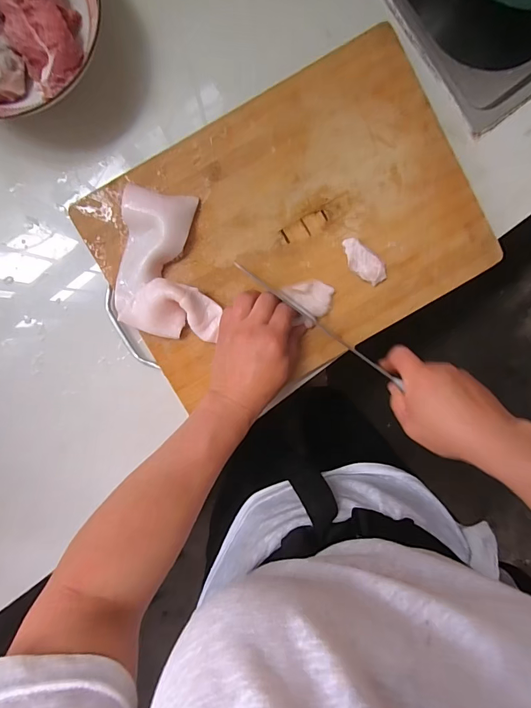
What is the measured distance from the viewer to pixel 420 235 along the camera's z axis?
42.9 centimetres

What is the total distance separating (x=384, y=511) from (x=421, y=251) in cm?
27.4

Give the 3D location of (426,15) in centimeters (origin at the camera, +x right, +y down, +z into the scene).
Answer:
(26.4, -55.3, 64.4)

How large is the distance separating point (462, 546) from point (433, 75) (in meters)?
0.491

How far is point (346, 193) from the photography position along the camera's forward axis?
0.424 m

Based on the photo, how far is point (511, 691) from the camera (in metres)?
0.167

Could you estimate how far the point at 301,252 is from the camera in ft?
1.415

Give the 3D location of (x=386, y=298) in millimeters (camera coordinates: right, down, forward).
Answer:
(135, -62, 437)

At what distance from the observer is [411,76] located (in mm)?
410

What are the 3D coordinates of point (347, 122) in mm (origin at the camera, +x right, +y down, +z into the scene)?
(86, -243, 413)

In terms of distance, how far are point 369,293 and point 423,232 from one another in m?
0.087

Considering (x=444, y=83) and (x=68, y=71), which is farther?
(x=444, y=83)

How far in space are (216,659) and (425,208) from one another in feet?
1.412

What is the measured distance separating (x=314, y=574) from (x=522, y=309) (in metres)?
1.205

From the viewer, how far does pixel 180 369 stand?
43.7 centimetres

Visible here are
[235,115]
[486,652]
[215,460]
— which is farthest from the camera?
[235,115]

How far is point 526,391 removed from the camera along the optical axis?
4.099 ft

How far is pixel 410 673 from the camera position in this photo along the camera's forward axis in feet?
0.596

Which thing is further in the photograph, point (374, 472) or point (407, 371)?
point (374, 472)

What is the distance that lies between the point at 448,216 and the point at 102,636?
1.575ft

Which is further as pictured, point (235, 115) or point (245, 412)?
point (235, 115)

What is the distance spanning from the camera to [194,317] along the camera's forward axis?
1.333 feet

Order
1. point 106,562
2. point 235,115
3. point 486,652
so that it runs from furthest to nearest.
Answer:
point 235,115 → point 106,562 → point 486,652
